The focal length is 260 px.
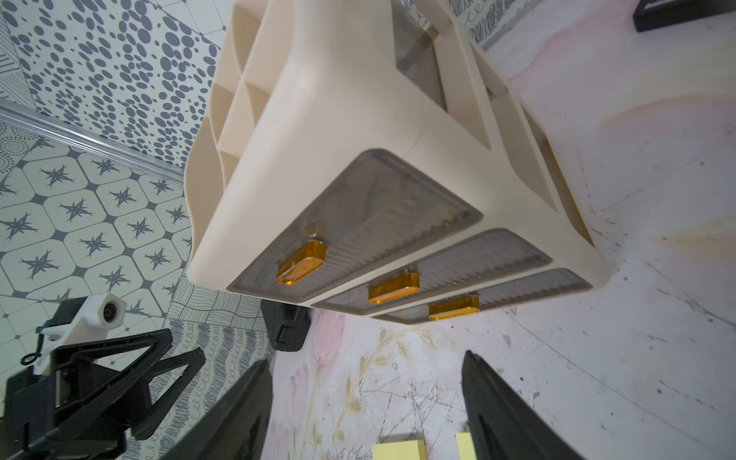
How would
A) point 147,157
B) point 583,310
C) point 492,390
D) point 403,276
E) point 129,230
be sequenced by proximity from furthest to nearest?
point 147,157 > point 129,230 > point 583,310 > point 403,276 > point 492,390

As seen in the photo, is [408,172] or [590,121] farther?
[590,121]

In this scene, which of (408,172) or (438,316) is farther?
(438,316)

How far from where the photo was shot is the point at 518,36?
13.34 inches

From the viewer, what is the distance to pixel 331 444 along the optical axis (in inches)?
15.35

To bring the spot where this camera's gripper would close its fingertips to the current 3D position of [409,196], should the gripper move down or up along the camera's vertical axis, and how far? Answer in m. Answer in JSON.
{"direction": "up", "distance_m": 0.062}

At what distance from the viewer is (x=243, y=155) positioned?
0.336ft

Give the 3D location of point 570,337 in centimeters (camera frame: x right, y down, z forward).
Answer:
(16.5, 8.3, 20.6)

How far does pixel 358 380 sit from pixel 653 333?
1.072ft

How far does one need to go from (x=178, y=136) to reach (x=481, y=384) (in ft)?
2.416

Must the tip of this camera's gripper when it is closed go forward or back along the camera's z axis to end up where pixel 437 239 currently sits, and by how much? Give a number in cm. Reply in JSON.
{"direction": "forward", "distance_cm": 3.6}

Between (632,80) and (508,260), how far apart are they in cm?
21.1

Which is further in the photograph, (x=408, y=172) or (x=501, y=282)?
(x=501, y=282)

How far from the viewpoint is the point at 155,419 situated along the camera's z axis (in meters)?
0.254

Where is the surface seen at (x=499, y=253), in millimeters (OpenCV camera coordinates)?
(77, 15, 147)

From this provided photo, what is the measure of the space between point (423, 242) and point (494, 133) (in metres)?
0.061

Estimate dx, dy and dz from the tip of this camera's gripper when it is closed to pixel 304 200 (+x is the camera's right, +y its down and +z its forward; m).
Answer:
(-0.026, -0.061, 0.014)

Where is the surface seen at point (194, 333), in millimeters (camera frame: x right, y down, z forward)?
(-393, 233, 599)

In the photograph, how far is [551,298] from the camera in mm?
217

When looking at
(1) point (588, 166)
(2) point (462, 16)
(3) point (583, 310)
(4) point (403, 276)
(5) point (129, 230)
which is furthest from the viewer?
(5) point (129, 230)

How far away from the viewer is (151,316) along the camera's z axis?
56.4 cm

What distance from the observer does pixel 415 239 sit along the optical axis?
0.450 ft

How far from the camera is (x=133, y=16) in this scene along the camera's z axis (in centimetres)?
39.3

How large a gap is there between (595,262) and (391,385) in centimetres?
25.9

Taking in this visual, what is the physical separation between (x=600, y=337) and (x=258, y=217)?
0.819 ft

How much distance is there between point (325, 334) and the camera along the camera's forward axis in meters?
0.497

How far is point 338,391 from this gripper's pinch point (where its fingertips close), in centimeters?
37.8
